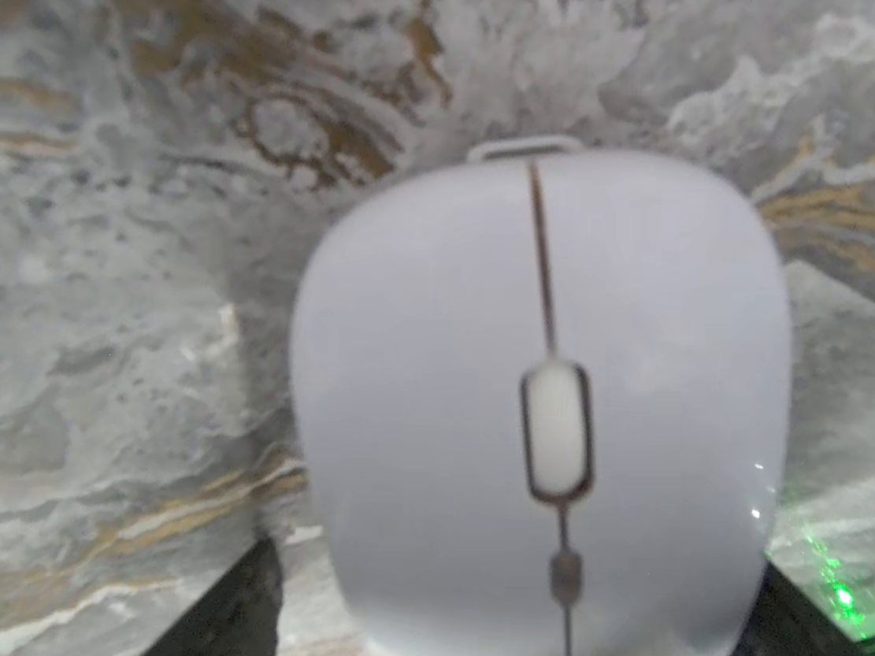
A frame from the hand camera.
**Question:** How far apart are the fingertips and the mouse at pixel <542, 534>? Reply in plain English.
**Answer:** Around 3.2 centimeters, I'd say.

